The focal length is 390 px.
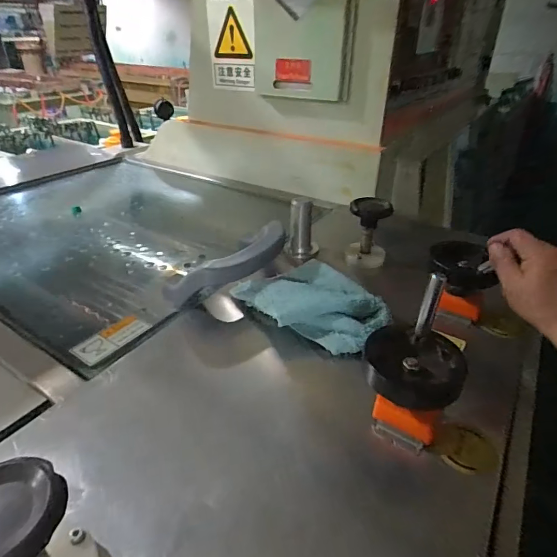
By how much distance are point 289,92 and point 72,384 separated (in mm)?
782

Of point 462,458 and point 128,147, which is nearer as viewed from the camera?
point 462,458

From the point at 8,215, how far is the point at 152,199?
0.330 m

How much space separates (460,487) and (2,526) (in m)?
0.368

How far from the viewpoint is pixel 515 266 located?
443mm

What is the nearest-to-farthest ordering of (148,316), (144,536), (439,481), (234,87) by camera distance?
(144,536) → (439,481) → (148,316) → (234,87)

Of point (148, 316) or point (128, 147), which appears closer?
point (148, 316)

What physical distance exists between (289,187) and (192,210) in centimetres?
26.0

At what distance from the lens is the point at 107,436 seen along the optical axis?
1.358 feet

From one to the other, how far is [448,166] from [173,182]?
853 mm

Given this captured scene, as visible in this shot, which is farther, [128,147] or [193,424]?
[128,147]

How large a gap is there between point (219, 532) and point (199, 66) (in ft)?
3.620

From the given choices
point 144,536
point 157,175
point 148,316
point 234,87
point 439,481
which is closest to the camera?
point 144,536

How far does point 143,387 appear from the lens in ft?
1.533

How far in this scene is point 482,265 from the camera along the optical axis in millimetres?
524

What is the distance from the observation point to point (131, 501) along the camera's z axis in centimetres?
35.6

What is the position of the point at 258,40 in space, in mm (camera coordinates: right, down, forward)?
(-48, -561, 923)

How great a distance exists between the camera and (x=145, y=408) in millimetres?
444

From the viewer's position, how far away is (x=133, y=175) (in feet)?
3.831

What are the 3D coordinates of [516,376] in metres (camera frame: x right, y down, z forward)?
(0.304, 0.124, 0.499)

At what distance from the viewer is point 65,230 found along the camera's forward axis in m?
0.848

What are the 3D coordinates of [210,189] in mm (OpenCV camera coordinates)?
(-184, -242, 1068)

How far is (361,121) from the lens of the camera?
0.871 meters
